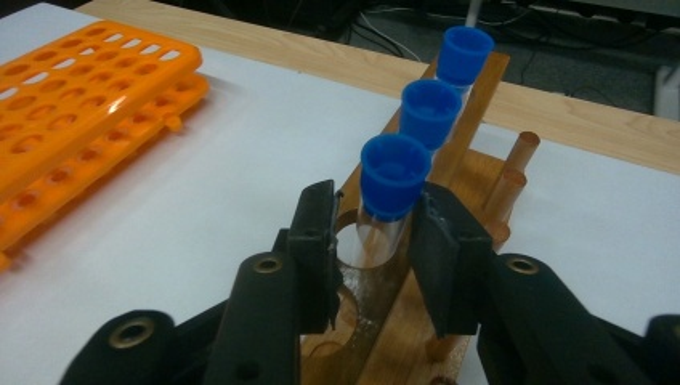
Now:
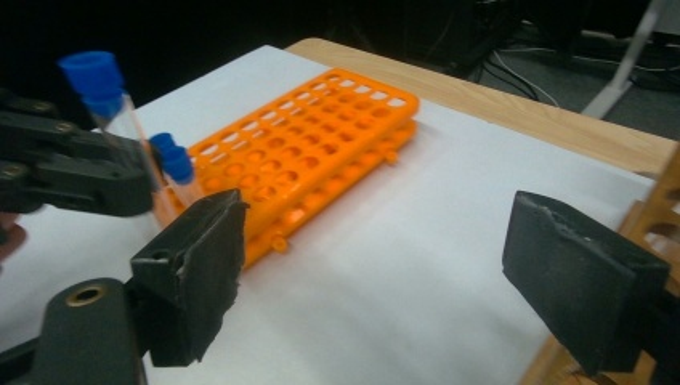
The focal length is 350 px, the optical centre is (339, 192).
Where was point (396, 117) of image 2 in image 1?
[165, 72]
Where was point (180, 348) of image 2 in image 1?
on the gripper
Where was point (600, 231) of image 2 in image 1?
on the gripper
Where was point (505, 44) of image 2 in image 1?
[371, 5]
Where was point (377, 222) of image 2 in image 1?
[152, 205]
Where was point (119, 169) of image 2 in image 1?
out of view
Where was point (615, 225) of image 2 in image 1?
hidden
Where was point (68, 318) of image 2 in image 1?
on the gripper
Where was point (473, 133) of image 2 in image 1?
[280, 86]
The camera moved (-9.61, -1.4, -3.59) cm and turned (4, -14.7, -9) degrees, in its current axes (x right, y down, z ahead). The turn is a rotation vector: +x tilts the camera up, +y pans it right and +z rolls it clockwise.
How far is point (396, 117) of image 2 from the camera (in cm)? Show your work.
In image 1: (165, 72)
Lens distortion: small
Without the rotation = (165, 72) rotated by (-4, 14.7, 9) degrees = (285, 91)
Disparity in x = 285 − 396 = -111 px
Pixels from centre = 285 − 339 = -54 px
Depth = (focal length × move right − pixels from centre × move ahead) ÷ disparity = (350 × (-9.61) − (-54) × (-3.59)) ÷ (-111) = (-3363.5 − 193.86) ÷ (-111) = -3557.36 ÷ (-111) = 32.0 cm
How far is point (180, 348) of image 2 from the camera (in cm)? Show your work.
In image 1: it moves with the camera, so can't triangulate
Depth by eye ≈ 6.8 cm
